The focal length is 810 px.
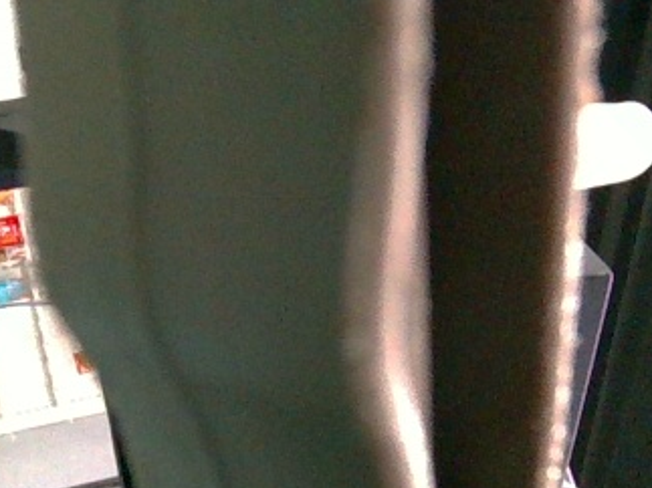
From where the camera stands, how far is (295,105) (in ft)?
0.179

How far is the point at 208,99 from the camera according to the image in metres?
0.055

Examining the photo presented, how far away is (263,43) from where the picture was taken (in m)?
0.054

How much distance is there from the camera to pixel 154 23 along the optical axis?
54mm

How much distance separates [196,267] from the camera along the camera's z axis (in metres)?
0.058

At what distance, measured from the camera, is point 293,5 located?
0.175 ft

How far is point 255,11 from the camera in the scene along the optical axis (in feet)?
0.175
